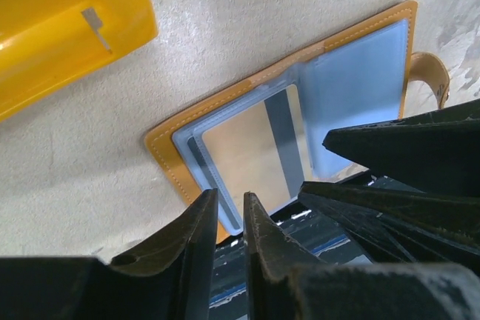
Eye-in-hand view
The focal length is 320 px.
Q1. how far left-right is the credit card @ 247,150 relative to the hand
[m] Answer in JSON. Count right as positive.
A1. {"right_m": 0.008}

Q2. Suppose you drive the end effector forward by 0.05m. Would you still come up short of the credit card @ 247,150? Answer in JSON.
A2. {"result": false}

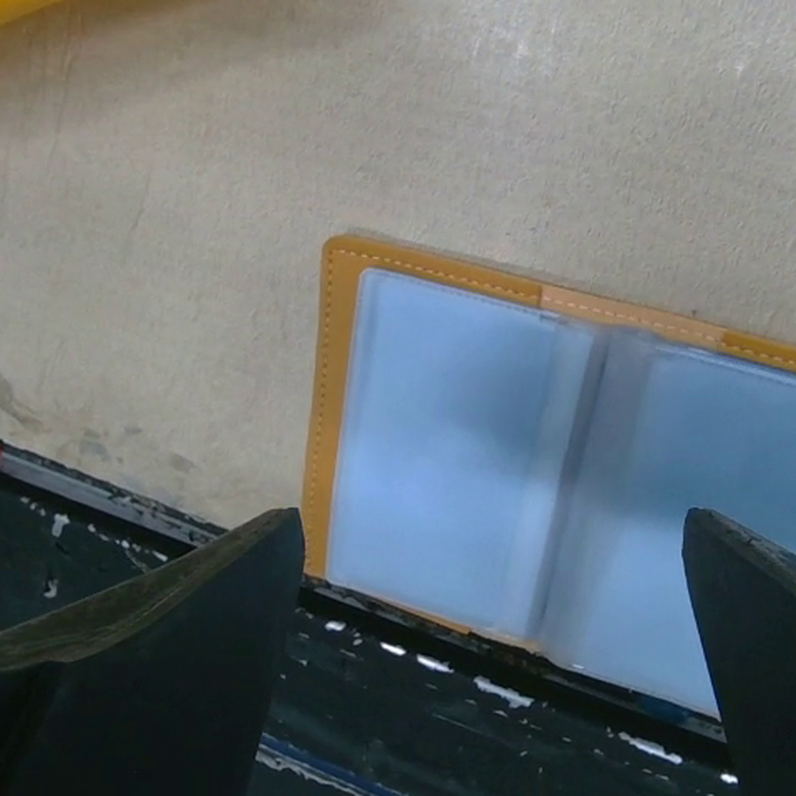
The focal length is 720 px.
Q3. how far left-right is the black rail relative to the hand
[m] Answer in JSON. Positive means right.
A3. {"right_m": -0.165}

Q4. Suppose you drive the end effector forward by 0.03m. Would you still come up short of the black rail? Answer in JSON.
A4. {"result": true}

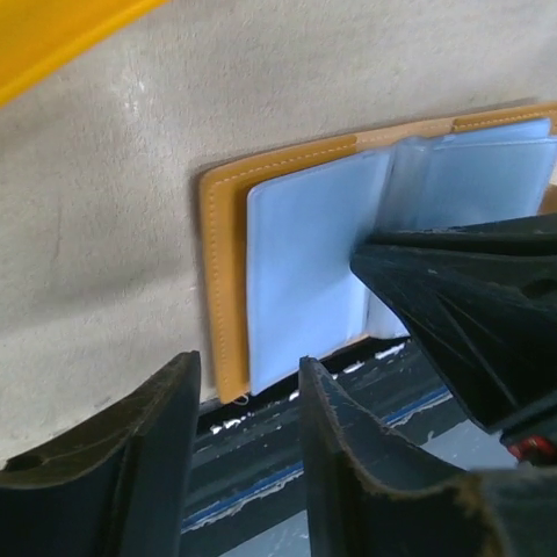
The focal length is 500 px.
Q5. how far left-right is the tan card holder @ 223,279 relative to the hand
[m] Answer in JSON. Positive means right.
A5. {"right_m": -0.010}

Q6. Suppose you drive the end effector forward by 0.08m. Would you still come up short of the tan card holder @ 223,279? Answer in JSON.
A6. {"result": false}

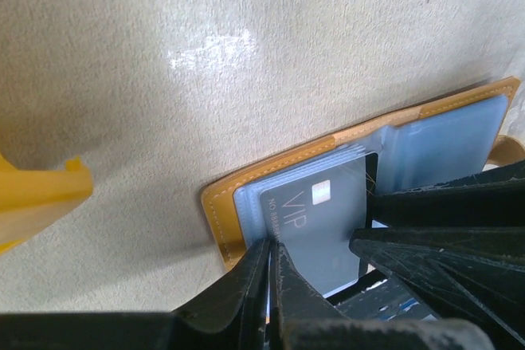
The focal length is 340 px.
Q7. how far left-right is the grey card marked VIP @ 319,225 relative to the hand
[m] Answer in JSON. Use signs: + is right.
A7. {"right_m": 0.022}

